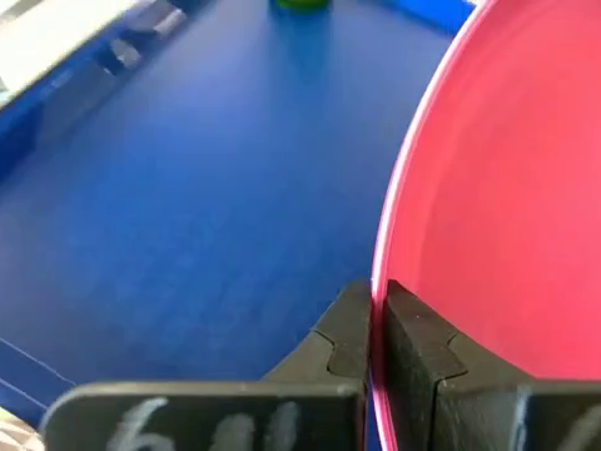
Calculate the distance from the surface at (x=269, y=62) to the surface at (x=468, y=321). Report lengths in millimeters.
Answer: about 308 mm
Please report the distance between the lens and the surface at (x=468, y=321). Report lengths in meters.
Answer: about 0.116 m
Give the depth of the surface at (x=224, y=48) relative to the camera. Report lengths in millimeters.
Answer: about 365 mm
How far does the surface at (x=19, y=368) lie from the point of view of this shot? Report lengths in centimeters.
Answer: about 23.9 cm
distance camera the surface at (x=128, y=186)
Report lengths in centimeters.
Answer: about 30.0 cm
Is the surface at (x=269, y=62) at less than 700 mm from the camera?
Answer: yes
